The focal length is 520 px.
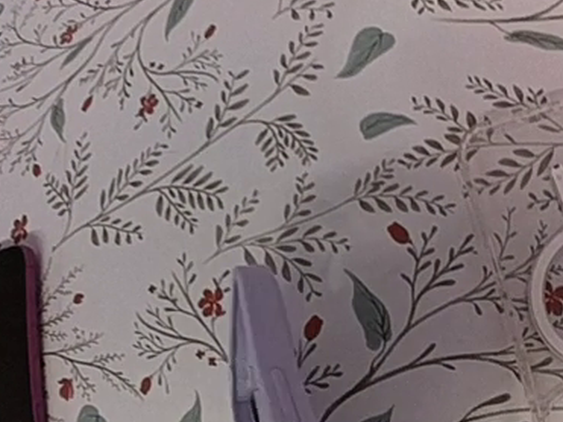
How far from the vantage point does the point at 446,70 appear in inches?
8.26

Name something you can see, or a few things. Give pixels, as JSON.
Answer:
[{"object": "phone case", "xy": [269, 410]}]

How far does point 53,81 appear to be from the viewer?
12.02 inches

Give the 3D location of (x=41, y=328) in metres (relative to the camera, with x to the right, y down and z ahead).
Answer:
(-0.130, 0.061, 0.255)

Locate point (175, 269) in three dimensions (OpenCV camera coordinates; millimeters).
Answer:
(-49, 26, 232)

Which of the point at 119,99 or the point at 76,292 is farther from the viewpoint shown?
the point at 119,99

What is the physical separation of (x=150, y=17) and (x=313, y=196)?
0.520 ft

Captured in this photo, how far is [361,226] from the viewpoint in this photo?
8.05 inches

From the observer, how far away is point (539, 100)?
191 millimetres

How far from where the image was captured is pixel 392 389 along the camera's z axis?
18.2 cm

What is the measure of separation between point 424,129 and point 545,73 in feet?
0.193

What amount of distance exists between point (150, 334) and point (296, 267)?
2.98 inches

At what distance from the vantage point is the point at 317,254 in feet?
0.683

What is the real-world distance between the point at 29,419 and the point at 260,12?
24.2cm

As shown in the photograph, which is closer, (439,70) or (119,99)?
(439,70)

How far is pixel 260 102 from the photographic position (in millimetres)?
239

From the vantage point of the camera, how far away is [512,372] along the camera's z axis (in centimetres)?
16.8

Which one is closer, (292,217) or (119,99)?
(292,217)
